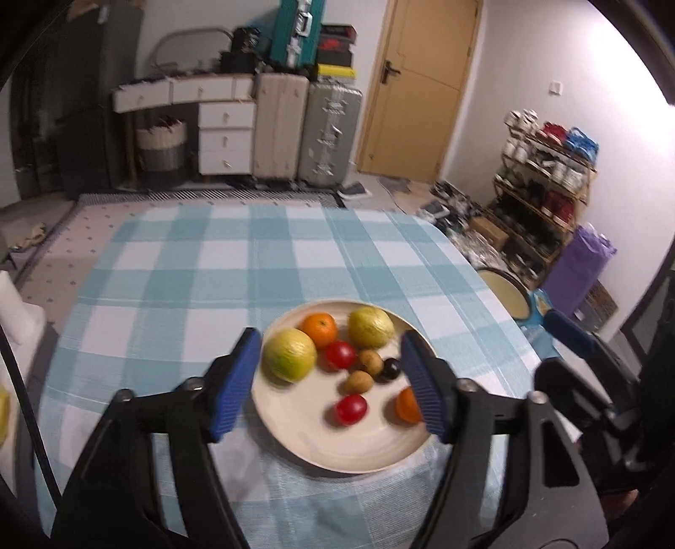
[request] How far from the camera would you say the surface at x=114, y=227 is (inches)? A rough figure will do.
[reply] 41
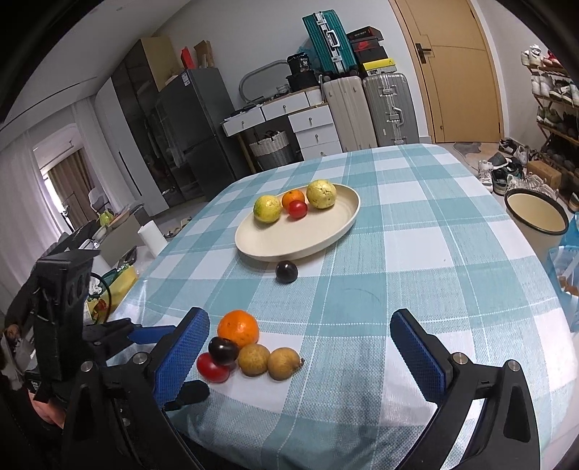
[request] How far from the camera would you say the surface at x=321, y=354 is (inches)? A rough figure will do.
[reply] 7
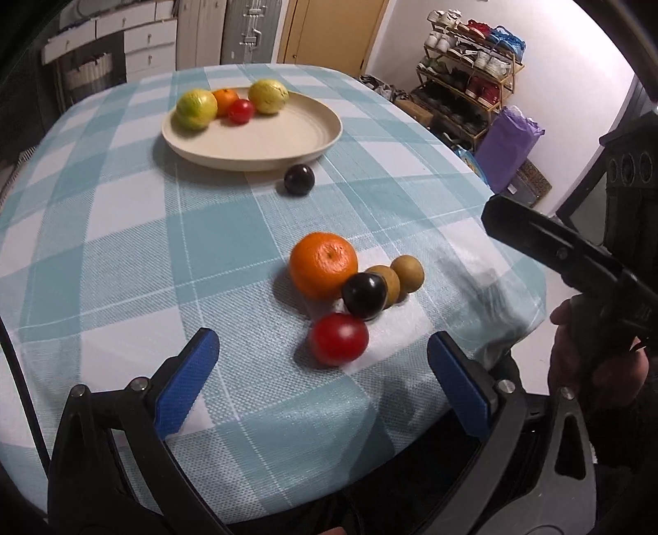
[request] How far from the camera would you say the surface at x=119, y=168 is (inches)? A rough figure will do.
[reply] 7
